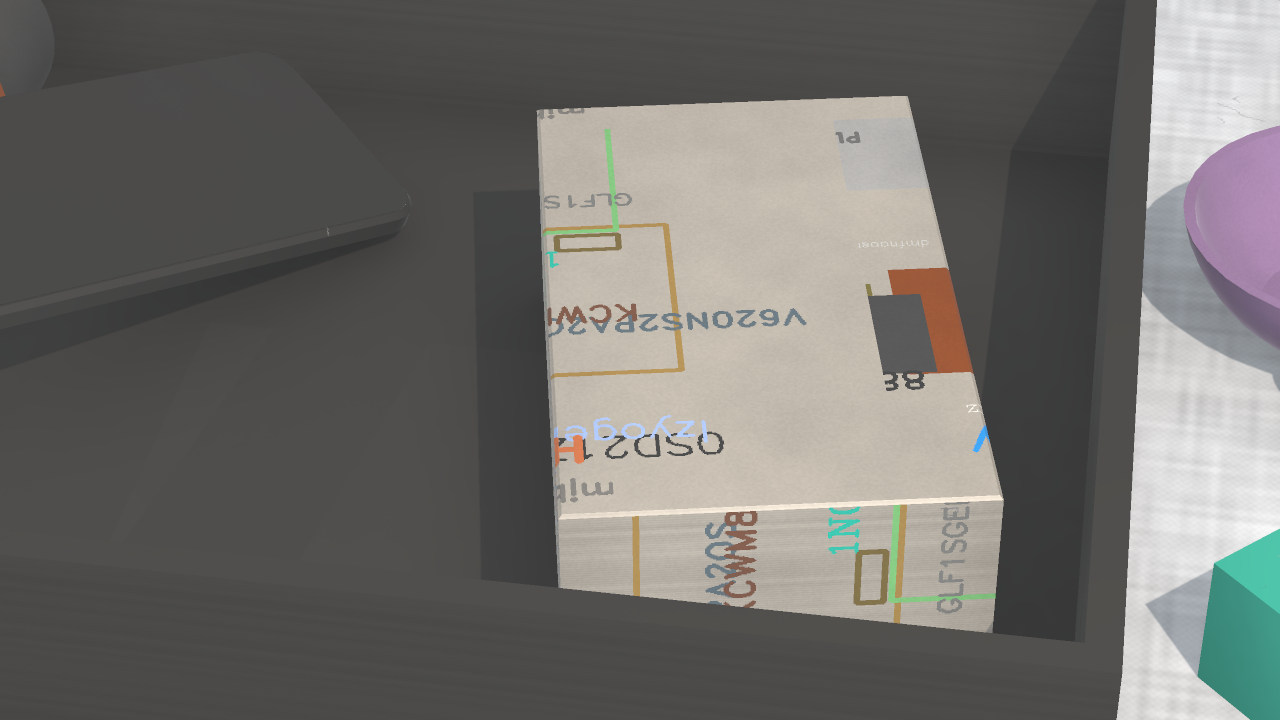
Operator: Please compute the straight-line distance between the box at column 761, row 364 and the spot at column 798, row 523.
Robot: 2.0 in.
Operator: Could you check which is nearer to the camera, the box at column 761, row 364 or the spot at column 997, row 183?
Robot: The box at column 761, row 364.
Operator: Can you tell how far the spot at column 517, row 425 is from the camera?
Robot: 29.9 in.
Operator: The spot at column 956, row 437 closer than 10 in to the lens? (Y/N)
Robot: N.
